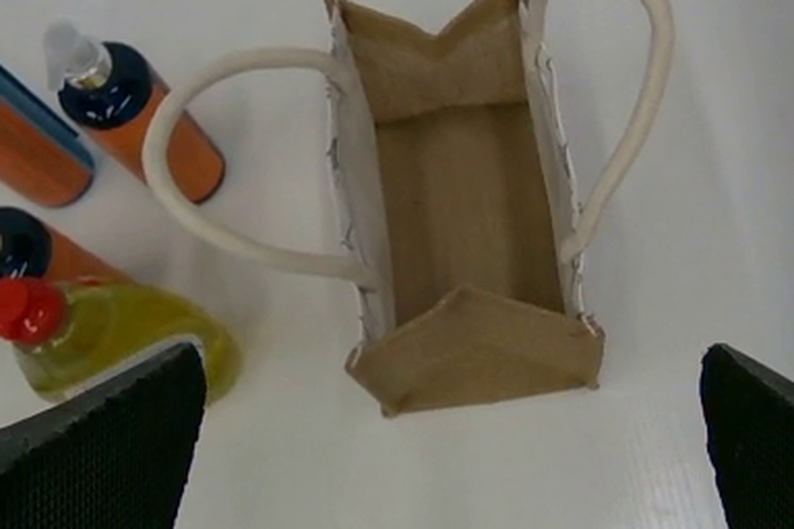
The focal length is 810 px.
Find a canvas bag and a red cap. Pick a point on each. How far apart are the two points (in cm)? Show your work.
Canvas bag: at (464, 226), depth ~ 56.3 cm
Red cap: at (23, 306), depth ~ 35.5 cm
Offset across the image ~ 19.8 cm
Depth offset = 56.3 - 35.5 = 20.8 cm
Straight-line distance = sqrt(offset across the image**2 + depth offset**2) = sqrt(19.8**2 + 20.8**2) = 28.7 cm
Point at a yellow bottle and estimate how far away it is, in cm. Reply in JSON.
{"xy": [75, 333], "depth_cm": 38.2}
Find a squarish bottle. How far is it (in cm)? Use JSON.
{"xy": [1, 244], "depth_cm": 42.1}
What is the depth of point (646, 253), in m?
0.55
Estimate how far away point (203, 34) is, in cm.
63.1
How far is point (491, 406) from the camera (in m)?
0.53
